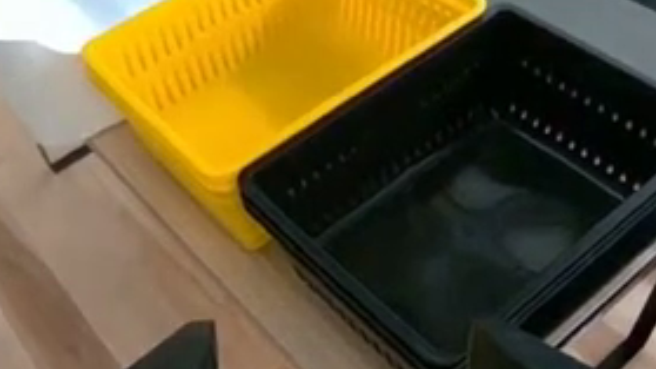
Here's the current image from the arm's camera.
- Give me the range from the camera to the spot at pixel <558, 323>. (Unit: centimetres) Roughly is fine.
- Roughly 28cm from the viewpoint.
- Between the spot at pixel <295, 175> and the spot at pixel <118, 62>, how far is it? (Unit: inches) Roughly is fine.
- My estimate is 5in.
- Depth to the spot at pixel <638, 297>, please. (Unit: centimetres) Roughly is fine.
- The spot at pixel <638, 297> sits about 48cm away.
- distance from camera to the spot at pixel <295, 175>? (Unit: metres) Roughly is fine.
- Approximately 0.31m.
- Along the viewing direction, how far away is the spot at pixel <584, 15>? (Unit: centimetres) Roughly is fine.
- Roughly 203cm from the viewpoint.
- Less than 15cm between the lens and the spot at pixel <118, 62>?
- no
